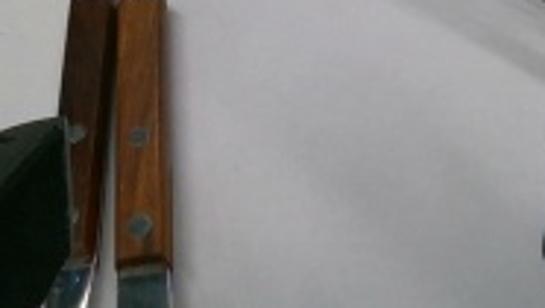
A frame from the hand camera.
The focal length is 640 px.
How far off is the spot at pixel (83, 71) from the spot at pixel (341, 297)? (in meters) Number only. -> 0.10
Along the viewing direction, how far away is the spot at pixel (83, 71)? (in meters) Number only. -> 0.19
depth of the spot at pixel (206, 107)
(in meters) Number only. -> 0.19
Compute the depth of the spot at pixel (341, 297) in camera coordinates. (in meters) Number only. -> 0.15
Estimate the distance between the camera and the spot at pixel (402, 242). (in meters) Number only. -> 0.16
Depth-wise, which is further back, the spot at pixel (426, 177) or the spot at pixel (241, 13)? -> spot at pixel (241, 13)
